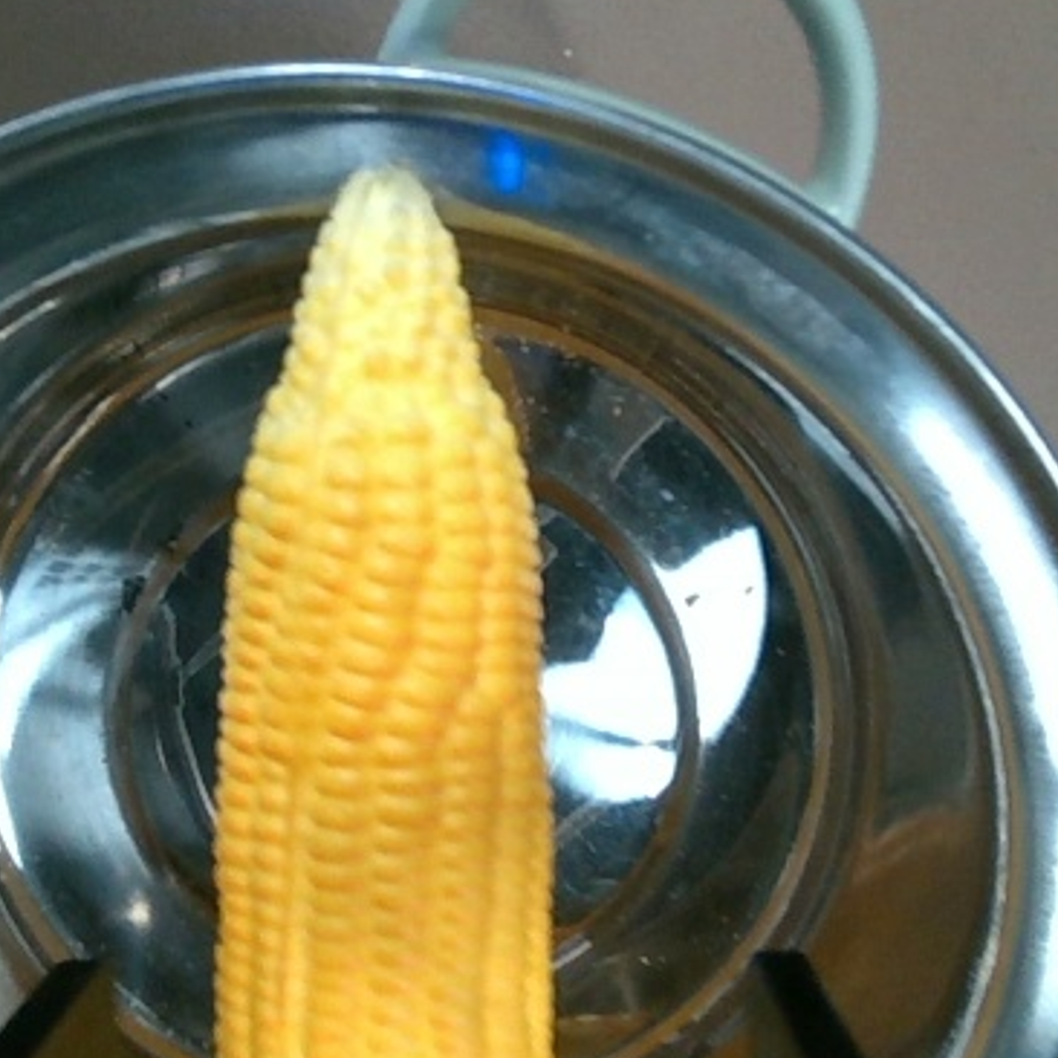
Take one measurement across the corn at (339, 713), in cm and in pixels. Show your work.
Real span: about 4.3 cm
Edge pixels: (224, 713), (540, 715)
Span in the image = sqrt((540 - 224)^2 + (715 - 713)^2) = 316 px
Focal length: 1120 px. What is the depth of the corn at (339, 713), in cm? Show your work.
Distance = focal length * real span / span in the image = 1120 * 4.3 / 316 = 15.2 cm
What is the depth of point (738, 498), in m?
0.218
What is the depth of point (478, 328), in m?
0.209
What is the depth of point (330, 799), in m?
0.146
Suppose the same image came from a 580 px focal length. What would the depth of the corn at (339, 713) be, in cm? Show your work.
Distance = focal length * real span / span in the image = 580 * 4.3 / 316 = 7.9 cm
